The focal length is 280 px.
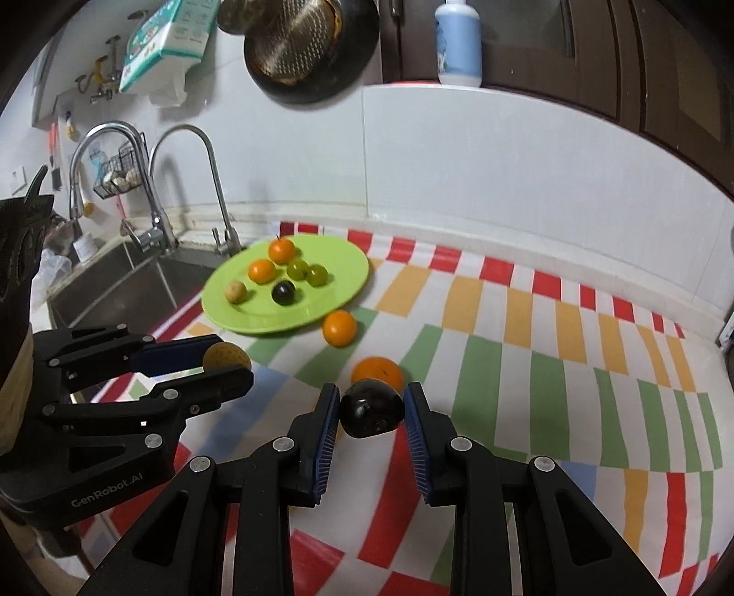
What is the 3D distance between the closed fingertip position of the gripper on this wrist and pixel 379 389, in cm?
1.6

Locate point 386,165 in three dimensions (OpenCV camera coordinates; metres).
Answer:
(0.021, -0.209, 0.356)

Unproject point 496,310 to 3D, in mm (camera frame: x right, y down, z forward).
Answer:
(143, -6, 302)

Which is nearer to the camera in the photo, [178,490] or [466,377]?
[178,490]

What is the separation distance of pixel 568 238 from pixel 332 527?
414 millimetres

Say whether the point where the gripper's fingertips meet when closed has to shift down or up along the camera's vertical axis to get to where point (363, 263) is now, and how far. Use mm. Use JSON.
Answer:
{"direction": "up", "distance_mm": 102}

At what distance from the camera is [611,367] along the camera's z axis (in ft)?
0.726

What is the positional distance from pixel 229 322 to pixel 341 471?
19.5 centimetres

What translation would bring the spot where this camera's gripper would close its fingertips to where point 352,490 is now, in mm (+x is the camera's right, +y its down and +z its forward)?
(-14, 81, 35)

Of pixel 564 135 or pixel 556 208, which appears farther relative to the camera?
pixel 556 208

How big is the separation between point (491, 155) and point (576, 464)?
0.346 meters

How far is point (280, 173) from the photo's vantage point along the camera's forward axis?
425mm

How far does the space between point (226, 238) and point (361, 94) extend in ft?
1.035

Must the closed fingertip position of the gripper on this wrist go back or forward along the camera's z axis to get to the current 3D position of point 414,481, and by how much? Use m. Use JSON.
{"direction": "forward", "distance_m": 0.038}

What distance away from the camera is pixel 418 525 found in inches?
5.61

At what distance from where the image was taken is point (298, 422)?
0.300 feet

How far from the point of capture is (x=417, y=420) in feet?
0.297

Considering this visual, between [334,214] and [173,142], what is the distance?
48.0cm

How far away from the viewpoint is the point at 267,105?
343mm

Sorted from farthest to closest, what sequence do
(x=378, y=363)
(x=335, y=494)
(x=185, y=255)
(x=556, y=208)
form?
(x=185, y=255), (x=556, y=208), (x=378, y=363), (x=335, y=494)

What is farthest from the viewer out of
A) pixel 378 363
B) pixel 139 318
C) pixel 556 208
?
pixel 139 318

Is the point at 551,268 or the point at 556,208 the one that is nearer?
the point at 556,208

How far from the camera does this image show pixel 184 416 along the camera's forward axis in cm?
9.6

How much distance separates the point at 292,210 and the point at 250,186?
11.1 cm

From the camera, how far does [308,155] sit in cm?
38.5

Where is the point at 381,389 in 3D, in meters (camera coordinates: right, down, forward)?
(0.004, 0.031, 0.115)

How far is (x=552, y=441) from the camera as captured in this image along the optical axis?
0.176 m
